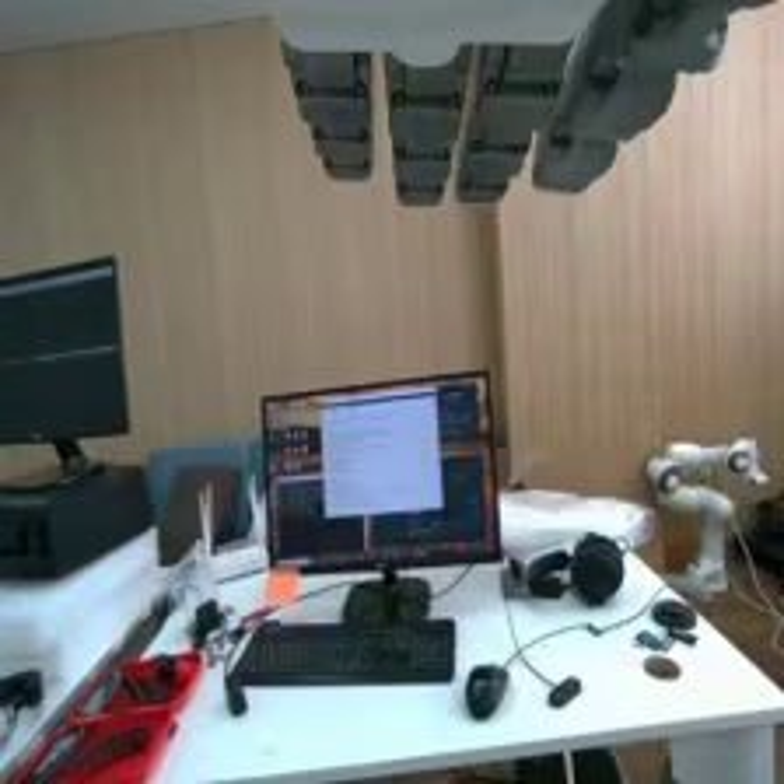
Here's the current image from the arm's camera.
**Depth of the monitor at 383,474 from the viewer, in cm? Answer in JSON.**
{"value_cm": 109.9}

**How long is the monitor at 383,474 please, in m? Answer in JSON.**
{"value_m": 0.521}

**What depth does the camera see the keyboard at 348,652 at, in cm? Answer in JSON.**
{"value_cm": 95.4}

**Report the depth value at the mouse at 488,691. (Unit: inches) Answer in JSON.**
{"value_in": 31.1}

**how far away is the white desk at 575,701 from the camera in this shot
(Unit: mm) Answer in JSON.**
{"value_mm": 789}

